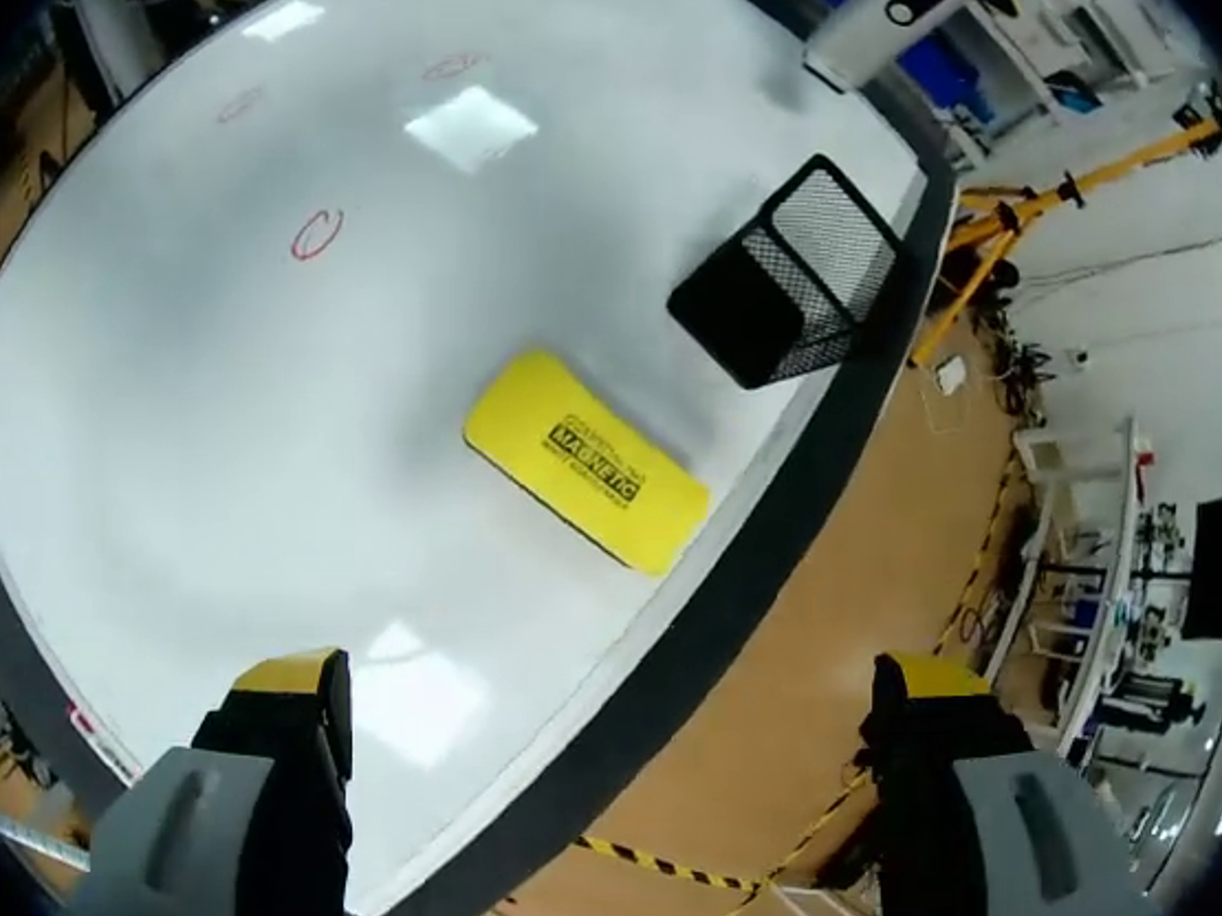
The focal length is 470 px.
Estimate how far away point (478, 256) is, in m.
0.214
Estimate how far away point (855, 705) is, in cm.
128.2
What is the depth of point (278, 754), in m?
0.052
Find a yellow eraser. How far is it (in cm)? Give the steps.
Location: (540, 426)
Edges: (491, 384), (685, 539)
Apparent size = √((685 − 491)² + (539 − 384)²) = 248 px
Real size ≈ 11.0 cm
Depth = focal length × real size / apparent size = 470 × 11.0 / 248 = 20.8 cm
